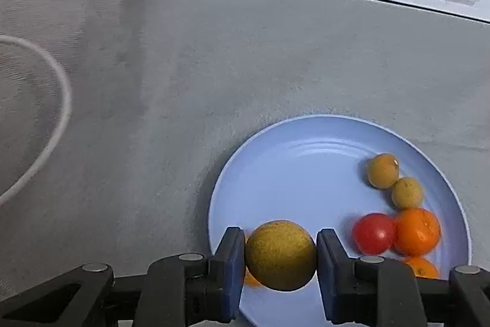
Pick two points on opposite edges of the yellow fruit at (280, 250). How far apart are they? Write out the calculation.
Real size: about 2.1 cm
Endpoints: (280, 220), (280, 290)
Size in the image = 290 - 220 = 70 px
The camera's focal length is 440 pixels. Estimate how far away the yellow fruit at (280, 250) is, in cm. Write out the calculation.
Distance from the camera = focal length * real size / size in the image = 440 * 2.1 / 70 = 13.2 cm
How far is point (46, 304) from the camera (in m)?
0.077
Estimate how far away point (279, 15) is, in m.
0.456
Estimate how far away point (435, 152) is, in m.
0.382
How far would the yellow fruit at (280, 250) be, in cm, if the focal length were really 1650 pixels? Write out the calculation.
Distance from the camera = focal length * real size / size in the image = 1650 * 2.1 / 70 = 49.5 cm
